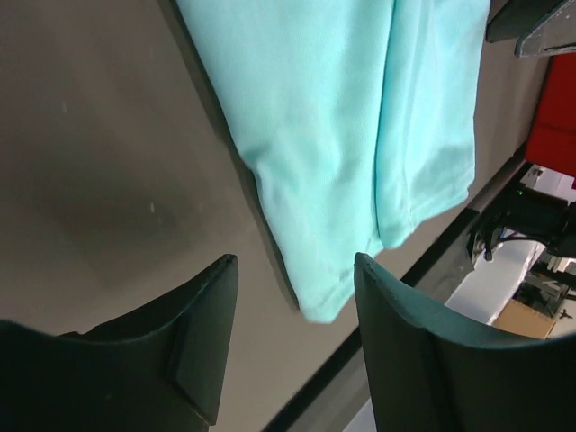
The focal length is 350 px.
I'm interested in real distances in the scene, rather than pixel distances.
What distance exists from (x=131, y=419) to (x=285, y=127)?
124 millimetres

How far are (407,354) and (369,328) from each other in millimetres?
41

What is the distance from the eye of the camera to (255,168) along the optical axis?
0.153m

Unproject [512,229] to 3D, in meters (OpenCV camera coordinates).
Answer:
(0.301, 0.018, 0.476)

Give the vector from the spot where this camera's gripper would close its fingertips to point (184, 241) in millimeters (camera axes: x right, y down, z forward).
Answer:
(-48, -8, 2)

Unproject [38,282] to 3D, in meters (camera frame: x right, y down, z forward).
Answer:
(-0.086, 0.022, 0.117)

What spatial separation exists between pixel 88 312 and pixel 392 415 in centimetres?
11.4

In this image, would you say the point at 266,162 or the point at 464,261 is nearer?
the point at 266,162

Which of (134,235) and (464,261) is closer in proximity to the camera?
(134,235)

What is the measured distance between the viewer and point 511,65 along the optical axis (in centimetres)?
31.5

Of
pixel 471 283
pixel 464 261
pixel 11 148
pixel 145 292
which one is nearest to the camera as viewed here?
pixel 11 148

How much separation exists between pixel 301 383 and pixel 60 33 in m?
0.283

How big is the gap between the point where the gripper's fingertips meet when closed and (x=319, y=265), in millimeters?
65

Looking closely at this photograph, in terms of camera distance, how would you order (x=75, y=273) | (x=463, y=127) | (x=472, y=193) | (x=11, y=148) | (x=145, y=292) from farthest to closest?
(x=472, y=193) > (x=463, y=127) > (x=145, y=292) > (x=75, y=273) > (x=11, y=148)

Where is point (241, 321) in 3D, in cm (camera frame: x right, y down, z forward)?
(-2.9, 6.0, 20.2)

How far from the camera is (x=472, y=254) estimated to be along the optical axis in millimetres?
463

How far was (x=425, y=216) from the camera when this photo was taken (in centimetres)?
27.0

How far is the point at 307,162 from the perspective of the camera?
0.177 m

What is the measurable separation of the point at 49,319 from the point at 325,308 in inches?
6.09

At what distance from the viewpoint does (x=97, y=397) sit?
0.053 m

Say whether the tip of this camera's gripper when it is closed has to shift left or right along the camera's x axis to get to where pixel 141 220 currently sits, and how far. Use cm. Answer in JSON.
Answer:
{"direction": "left", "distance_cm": 5.9}

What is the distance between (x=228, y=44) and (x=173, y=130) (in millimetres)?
36

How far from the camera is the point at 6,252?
0.107m

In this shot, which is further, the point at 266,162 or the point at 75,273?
the point at 266,162

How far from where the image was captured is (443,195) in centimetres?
28.0

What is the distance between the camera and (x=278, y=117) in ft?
0.496

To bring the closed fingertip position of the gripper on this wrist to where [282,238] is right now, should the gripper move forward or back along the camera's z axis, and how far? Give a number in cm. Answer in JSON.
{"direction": "forward", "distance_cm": 3.6}
